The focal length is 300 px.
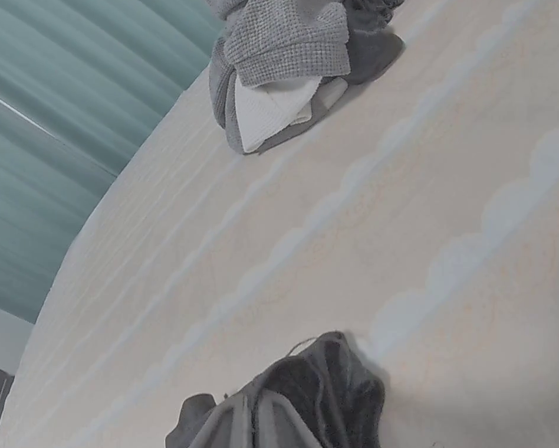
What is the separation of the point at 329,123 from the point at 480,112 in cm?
10.6

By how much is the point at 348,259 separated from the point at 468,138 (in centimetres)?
7.8

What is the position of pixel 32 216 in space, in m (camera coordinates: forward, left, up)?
(1.480, 1.465, 0.057)

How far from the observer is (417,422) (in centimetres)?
8.2

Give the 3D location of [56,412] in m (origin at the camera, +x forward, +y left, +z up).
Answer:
(0.305, 0.299, -0.256)

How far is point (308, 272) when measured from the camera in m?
0.151

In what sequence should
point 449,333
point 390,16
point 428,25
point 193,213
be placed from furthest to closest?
point 193,213 → point 390,16 → point 428,25 → point 449,333

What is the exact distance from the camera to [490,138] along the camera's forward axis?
0.117 metres

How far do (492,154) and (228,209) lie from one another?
0.191 meters

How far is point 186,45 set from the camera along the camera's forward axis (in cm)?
123.0

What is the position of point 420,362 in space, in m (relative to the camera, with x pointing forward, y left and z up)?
(0.093, -0.048, -0.046)

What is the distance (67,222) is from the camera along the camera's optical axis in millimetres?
1563

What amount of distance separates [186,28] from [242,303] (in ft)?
4.649

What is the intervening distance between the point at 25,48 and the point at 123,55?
48.1cm

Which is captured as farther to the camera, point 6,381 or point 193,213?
point 6,381

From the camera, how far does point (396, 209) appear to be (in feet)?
0.443

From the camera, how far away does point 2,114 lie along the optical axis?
1121 millimetres

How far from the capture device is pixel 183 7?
1.133 metres

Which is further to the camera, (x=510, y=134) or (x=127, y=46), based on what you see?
(x=127, y=46)

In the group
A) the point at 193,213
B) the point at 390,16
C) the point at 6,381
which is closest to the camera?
the point at 390,16

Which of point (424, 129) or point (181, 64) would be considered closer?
point (424, 129)

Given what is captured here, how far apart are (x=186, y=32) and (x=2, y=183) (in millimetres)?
1314

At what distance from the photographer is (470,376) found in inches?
3.15
